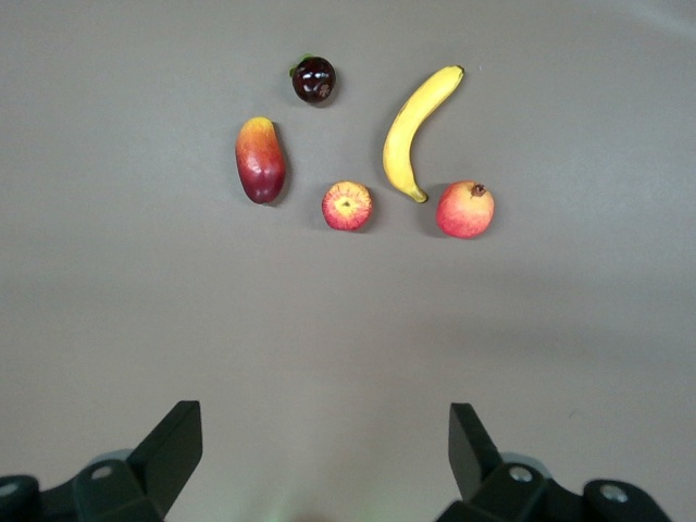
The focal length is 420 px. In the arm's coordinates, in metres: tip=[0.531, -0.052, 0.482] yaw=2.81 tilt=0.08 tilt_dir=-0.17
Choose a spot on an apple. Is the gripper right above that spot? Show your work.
Apple: pixel (464, 207)
Going straight down, the gripper lands at: (369, 274)
Gap right in the image ~ 0.130 m
Gap up in the image ~ 0.096 m
Image right, in the arm's axes = (cos(yaw), sin(yaw)) = (cos(2.81), sin(2.81)) = (-0.946, 0.326)
Image up, in the arm's axes = (-sin(yaw), cos(yaw)) = (-0.326, -0.946)
Move = gap right * image right + gap up * image up = 0.130 * (-0.946, 0.326) + 0.096 * (-0.326, -0.946) = (-0.154, -0.048) m
New position = tip + move = (0.531, -0.052) + (-0.154, -0.048) = (0.377, -0.100) m
Length of the move = sqrt((-0.154)**2 + (-0.048)**2) = 0.161 m
Lined up (within 0.02 m)? 0.161 >= 0.02, so no
